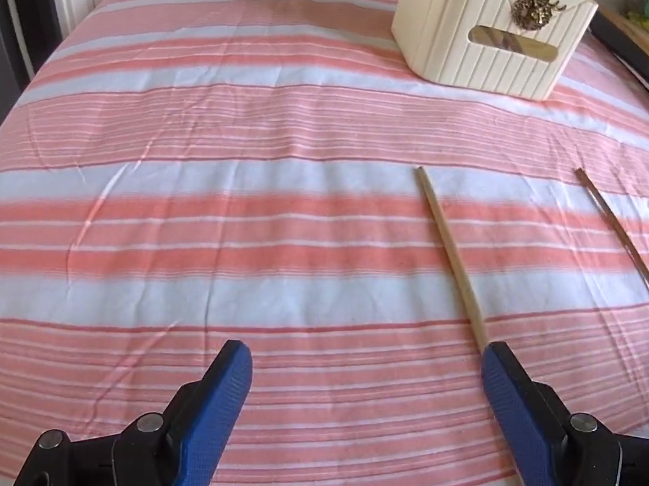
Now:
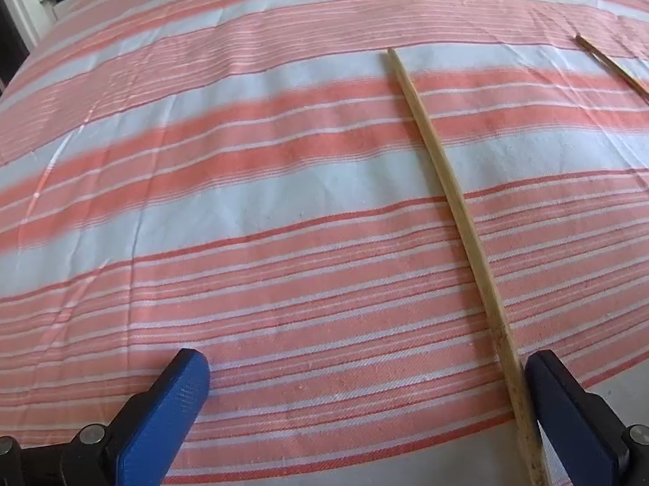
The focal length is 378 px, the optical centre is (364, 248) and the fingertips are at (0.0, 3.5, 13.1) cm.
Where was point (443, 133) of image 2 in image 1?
[465, 262]
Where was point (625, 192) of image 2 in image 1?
[587, 328]
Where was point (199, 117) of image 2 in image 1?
[263, 197]
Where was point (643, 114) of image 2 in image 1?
[617, 255]
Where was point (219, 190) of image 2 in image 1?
[286, 281]
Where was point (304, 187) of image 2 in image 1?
[356, 295]
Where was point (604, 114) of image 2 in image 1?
[587, 255]
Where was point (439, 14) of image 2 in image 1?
[474, 133]
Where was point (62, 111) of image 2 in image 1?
[111, 130]
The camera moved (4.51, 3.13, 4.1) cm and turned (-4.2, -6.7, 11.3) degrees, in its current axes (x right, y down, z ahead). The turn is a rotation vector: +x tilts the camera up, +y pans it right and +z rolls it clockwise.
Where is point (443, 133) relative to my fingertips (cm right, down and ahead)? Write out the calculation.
Same point in image 1: (465, 262)
Lens distortion: too large to triangulate
Estimated depth ≈ 16.0 cm
Right of the camera ≈ 3.5 cm
Down from the camera ≈ -5.1 cm
Offset = (right, down, depth) − fingertips = (3.5, -5.1, 16.0) − (0.0, 3.5, 13.1) = (3.5, -8.6, 2.9) cm
Would the fingertips close on that exact spot? no
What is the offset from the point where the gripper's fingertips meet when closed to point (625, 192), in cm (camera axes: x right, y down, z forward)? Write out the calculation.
Same point in image 1: (587, 328)
Lens distortion: too large to triangulate
Estimated depth ≈ 14.4 cm
Right of the camera ≈ 12.2 cm
Down from the camera ≈ -2.6 cm
Offset = (right, down, depth) − fingertips = (12.2, -2.6, 14.4) − (0.0, 3.5, 13.1) = (12.2, -6.1, 1.3) cm
Would the fingertips close on that exact spot? no
